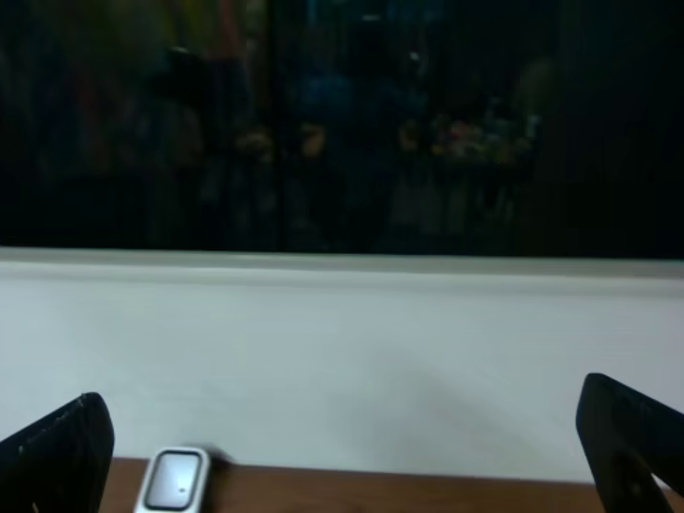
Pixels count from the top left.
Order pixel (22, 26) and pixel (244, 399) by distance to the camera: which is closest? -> pixel (22, 26)
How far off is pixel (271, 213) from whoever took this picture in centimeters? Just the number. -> 65.3
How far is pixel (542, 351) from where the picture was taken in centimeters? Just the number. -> 63.8
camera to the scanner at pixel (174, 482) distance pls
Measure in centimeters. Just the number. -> 67.5
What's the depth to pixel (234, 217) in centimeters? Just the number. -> 65.7
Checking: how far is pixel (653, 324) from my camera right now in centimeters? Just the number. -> 60.6
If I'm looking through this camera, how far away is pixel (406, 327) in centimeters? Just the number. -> 63.7
